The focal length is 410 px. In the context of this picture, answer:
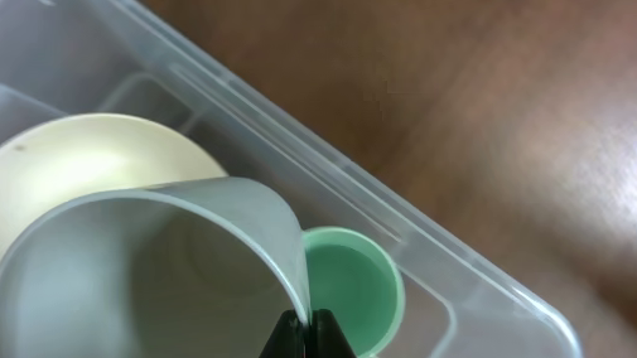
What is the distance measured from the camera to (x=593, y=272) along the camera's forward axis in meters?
0.329

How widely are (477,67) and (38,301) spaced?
0.362 m

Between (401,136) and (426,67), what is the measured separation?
0.069 meters

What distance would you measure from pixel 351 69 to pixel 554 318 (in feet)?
0.832

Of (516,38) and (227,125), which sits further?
(516,38)

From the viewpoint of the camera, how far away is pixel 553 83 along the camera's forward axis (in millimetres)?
361

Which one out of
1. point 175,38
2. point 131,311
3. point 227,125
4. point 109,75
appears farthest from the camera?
point 109,75

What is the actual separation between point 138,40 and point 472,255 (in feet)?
0.839

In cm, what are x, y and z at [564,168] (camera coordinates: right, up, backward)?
(20.7, 0.9, -34.6)

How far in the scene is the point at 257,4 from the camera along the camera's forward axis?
0.386 meters

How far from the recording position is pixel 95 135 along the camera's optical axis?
0.288 m

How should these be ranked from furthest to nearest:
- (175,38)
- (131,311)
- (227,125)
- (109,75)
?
(109,75) > (227,125) > (175,38) > (131,311)

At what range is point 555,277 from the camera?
0.329 metres

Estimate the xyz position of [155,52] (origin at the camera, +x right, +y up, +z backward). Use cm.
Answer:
(-11.1, 8.7, -27.9)

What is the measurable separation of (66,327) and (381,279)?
0.175 meters

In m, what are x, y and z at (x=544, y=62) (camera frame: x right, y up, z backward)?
(0.200, 0.103, -0.366)

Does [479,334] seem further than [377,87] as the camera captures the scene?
No

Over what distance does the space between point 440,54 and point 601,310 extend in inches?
9.78

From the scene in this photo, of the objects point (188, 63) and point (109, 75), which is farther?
point (109, 75)

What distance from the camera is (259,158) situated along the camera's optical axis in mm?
355

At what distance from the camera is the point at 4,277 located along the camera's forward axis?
9.8cm

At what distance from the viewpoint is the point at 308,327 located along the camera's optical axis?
0.088 metres

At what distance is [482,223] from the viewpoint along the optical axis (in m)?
0.339
